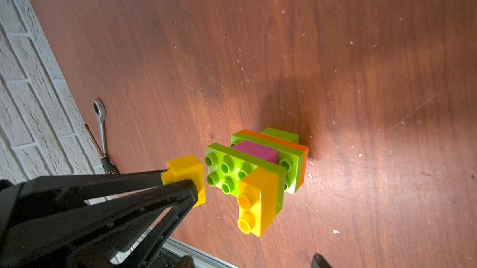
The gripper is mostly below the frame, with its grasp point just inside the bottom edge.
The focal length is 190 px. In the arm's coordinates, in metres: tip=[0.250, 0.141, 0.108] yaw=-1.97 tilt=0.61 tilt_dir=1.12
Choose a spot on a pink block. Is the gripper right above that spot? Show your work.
Pink block: pixel (250, 148)
Spot straight below the gripper: (320, 177)
Gap right in the image ≈ -0.041 m
Gap up in the image ≈ 0.031 m
Image right, in the arm's axes = (cos(yaw), sin(yaw)) = (cos(-1.97), sin(-1.97)) = (-0.389, -0.921)
Image up, in the arm's axes = (-sin(yaw), cos(yaw)) = (0.921, -0.389)
Move = gap right * image right + gap up * image up = -0.041 * (-0.389, -0.921) + 0.031 * (0.921, -0.389) = (0.044, 0.026) m
New position = tip + move = (0.250, 0.141) + (0.044, 0.026) = (0.294, 0.167) m
Length of the move = sqrt(0.044^2 + 0.026^2) = 0.051 m
Lined up (within 0.02 m)? 0.051 >= 0.02, so no
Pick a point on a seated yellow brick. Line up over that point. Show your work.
Seated yellow brick: pixel (257, 195)
Spot straight below the gripper: (320, 177)
Gap right in the image ≈ -0.010 m
Gap up in the image ≈ 0.026 m, after correcting for the viewing angle (in raw pixels, the point is below the landing spot)
Image right, in the arm's axes = (cos(yaw), sin(yaw)) = (cos(-1.97), sin(-1.97)) = (-0.389, -0.921)
Image up, in the arm's axes = (-sin(yaw), cos(yaw)) = (0.921, -0.389)
Move = gap right * image right + gap up * image up = -0.010 * (-0.389, -0.921) + 0.026 * (0.921, -0.389) = (0.028, -0.001) m
New position = tip + move = (0.250, 0.141) + (0.028, -0.001) = (0.278, 0.140) m
Length of the move = sqrt(0.028^2 + (-0.001)^2) = 0.028 m
Lined up before moving (within 0.02 m)? 0.028 >= 0.02, so no
